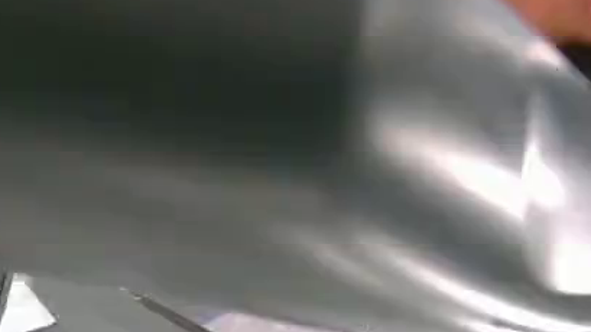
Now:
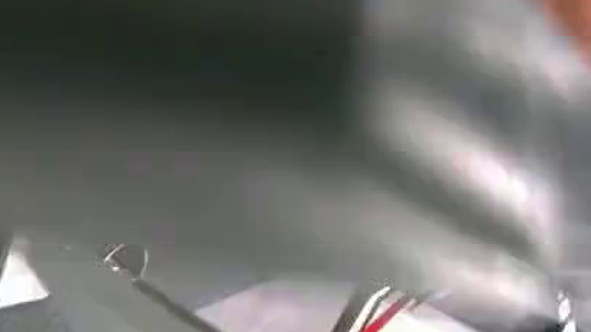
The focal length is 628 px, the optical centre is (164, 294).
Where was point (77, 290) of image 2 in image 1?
[85, 312]
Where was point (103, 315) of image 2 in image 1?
out of view
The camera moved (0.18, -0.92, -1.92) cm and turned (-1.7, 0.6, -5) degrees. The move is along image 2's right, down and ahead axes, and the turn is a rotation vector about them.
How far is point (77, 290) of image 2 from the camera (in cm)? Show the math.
In image 1: (85, 312)
Lens distortion: small
Without the rotation = (85, 312) rotated by (1.7, -0.6, 5) degrees = (78, 286)
Shift in y = 286 - 290 = -4 px, too small to triangulate
Estimated depth ~ 168.7 cm
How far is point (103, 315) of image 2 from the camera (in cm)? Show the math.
In image 1: out of view, so can't triangulate
Estimated depth ~ 164.6 cm
